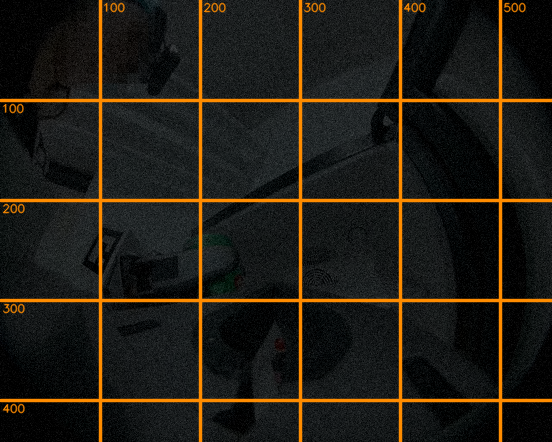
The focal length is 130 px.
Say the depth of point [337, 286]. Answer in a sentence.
The camera sees point [337, 286] at a depth of 0.270 m.
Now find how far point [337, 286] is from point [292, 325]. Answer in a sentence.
As the crow flies, point [292, 325] to point [337, 286] is 0.248 m.
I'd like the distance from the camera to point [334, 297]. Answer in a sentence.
Point [334, 297] has a depth from the camera of 0.074 m.
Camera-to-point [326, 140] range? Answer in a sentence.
From the viewpoint of this photo, point [326, 140] is 0.681 m away.
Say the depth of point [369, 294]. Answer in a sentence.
The distance from the camera to point [369, 294] comes out to 0.151 m.
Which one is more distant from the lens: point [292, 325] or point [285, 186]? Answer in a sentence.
Comparing point [285, 186] and point [292, 325], the more distant object is point [285, 186].
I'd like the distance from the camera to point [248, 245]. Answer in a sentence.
The distance from the camera to point [248, 245] is 0.363 m.
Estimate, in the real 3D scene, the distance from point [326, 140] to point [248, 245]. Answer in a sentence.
The straight-line distance between point [326, 140] and point [248, 245] is 0.745 m.
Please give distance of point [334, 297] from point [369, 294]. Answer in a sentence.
Measured in 3D, the distance from point [334, 297] to point [369, 294] is 0.138 m.
